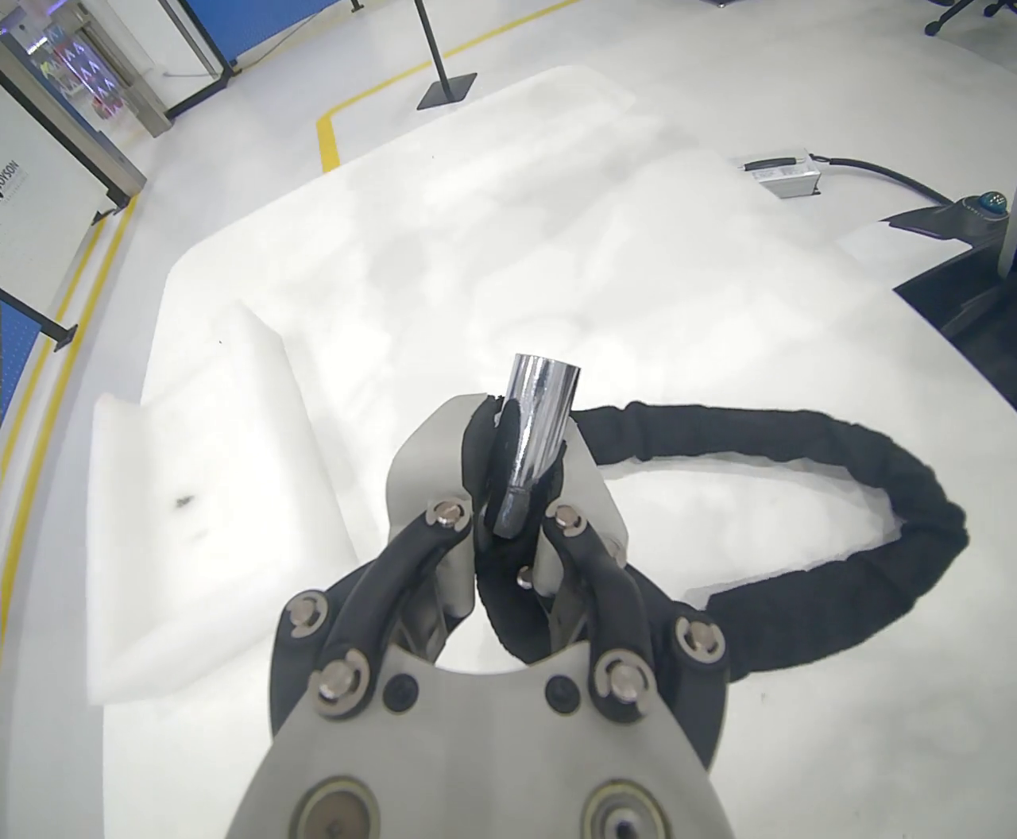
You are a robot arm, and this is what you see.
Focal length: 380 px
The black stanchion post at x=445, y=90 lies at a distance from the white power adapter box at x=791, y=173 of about 173 cm.
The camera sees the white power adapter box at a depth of 101 cm.
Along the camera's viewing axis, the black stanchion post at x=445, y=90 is 189 cm out.
